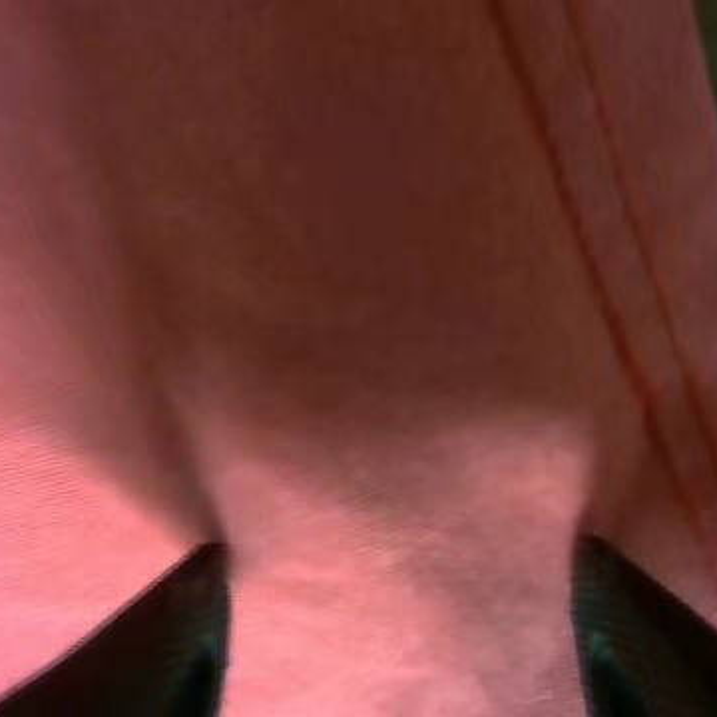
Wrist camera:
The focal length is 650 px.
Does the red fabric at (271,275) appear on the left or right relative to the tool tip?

left

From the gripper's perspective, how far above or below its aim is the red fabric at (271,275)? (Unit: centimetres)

up: 4.7 cm

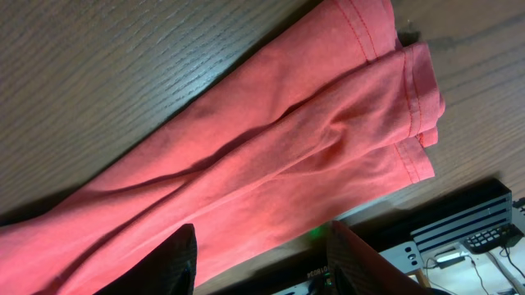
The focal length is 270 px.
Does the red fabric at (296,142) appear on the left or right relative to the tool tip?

right

